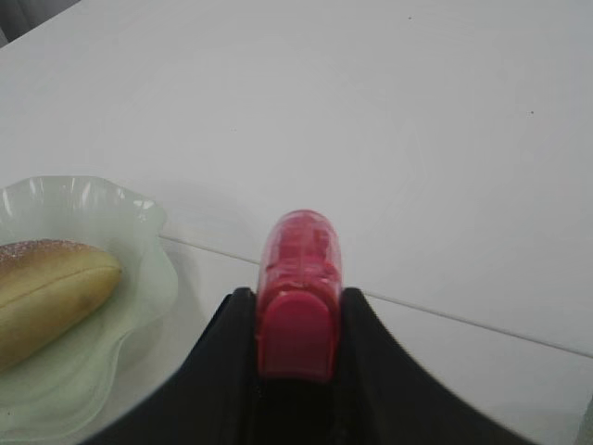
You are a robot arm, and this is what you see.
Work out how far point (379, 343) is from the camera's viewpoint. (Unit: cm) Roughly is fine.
about 9cm
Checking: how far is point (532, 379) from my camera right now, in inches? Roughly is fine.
about 10in
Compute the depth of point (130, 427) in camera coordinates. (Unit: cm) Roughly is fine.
about 6cm
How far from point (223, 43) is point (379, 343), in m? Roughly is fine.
about 0.60m
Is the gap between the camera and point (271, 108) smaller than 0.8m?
yes
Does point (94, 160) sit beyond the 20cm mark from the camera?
yes
